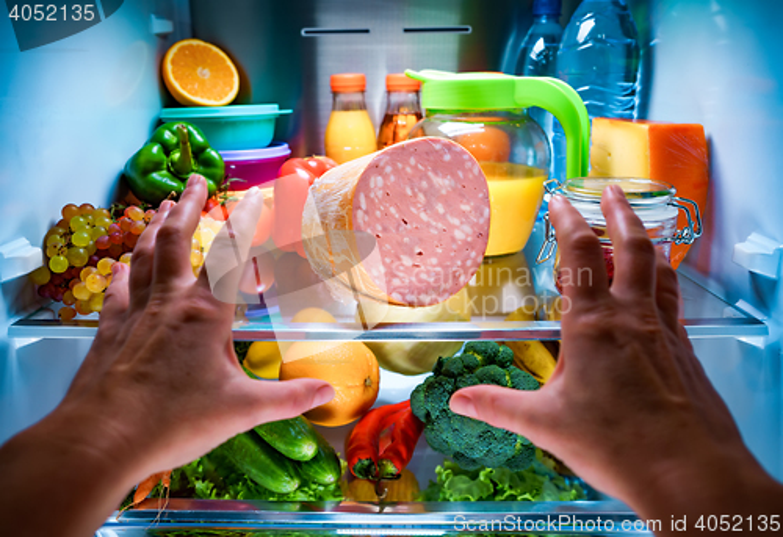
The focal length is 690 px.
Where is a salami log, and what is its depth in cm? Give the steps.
Pixel: (400, 223)
Opposite edges: (304, 246), (487, 201)
Size in the image = √((487 - 304)² + (246 - 201)²) = 188 px
Real size ≈ 15.5 cm
Distance = focal length × real size / size in the image = 690 × 15.5 / 188 = 56.9 cm
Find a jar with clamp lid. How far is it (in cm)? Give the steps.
Pixel: (644, 207)
Opposite edges: (547, 226), (697, 207)
Size in the image = √((697 - 547)² + (226 - 207)²) = 151 px
Real size ≈ 11.7 cm
Distance = focal length × real size / size in the image = 690 × 11.7 / 151 = 53.5 cm
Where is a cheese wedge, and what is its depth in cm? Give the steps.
Pixel: (655, 158)
Opposite edges: (592, 121), (707, 190)
Size in the image = √((707 - 592)² + (190 - 121)²) = 134 px
Real size ≈ 12.5 cm
Distance = focal length × real size / size in the image = 690 × 12.5 / 134 = 64.4 cm
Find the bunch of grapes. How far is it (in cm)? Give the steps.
Pixel: (86, 254)
Opposite edges: (50, 298), (132, 205)
Size in the image = √((132 - 50)² + (298 - 205)²) = 124 px
Real size ≈ 11.0 cm
Distance = focal length × real size / size in the image = 690 × 11.0 / 124 = 61.2 cm
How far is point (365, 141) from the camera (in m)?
0.859
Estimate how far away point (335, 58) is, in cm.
89.5
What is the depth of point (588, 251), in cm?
42.5
